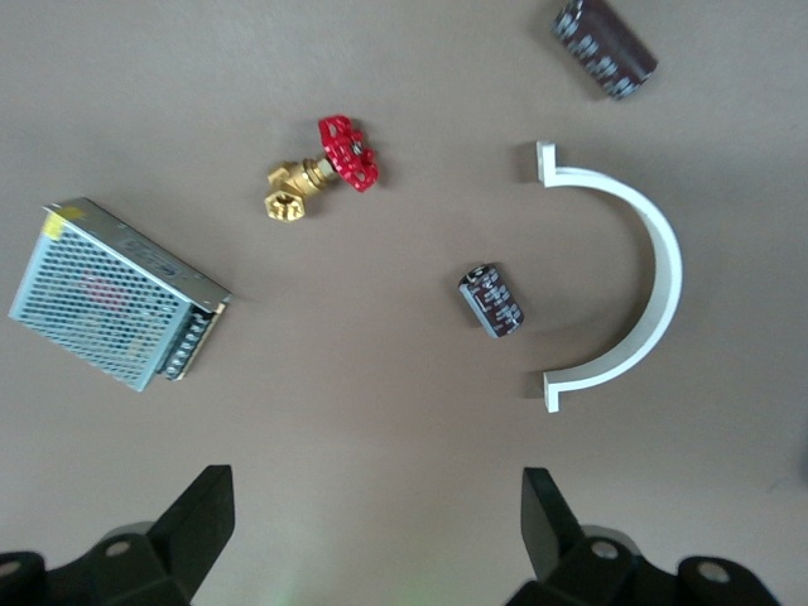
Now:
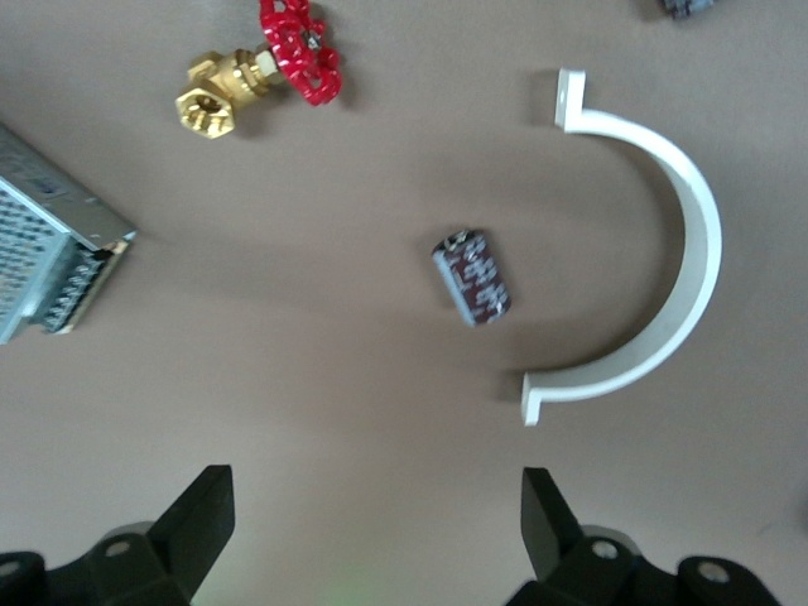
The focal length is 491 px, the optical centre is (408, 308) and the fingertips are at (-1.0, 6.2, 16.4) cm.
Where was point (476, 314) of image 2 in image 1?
[498, 328]
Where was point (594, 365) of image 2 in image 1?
[597, 359]
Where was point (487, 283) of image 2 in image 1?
[503, 304]
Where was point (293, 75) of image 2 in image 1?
[346, 175]
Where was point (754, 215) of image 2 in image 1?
[705, 229]
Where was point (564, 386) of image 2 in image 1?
[576, 379]
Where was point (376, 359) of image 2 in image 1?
[423, 373]
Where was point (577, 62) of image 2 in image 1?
[549, 134]
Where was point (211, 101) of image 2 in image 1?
[287, 197]
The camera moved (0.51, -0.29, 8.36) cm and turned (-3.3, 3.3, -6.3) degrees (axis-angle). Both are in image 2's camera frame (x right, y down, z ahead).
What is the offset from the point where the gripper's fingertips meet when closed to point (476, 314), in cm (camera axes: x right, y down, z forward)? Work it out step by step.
In image 1: (498, 328)
Lens distortion: small
With the camera's turn undone = (498, 328) rotated by (3.3, -3.3, 6.3) degrees = (468, 308)
Parallax in x = 468 - 476 = -8 px, too small to triangulate
Estimated depth ≈ 26.9 cm
Right of the camera = (x - centre x) · depth / focal length = (476 - 408) · 26.9 / 491 = 3.7 cm
Down from the camera = (y - centre y) · depth / focal length = (314 - 308) · 26.9 / 491 = 0.3 cm
From the fingertips = (right, down, depth) - fingertips = (3.7, 0.3, 26.9) - (-1.0, 6.2, 16.4) = (4.7, -5.9, 10.5) cm
Between the fingers? no
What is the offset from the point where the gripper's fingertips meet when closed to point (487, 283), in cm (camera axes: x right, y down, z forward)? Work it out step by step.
In image 1: (503, 304)
Lens distortion: small, but the parallax is too slight for a reliable depth
Estimated depth ≈ 26.3 cm
Right of the camera = (x - centre x) · depth / focal length = (487 - 408) · 26.3 / 491 = 4.2 cm
Down from the camera = (y - centre y) · depth / focal length = (283 - 308) · 26.3 / 491 = -1.3 cm
From the fingertips = (right, down, depth) - fingertips = (4.2, -1.3, 26.3) - (-1.0, 6.2, 16.4) = (5.2, -7.5, 9.9) cm
Between the fingers? no
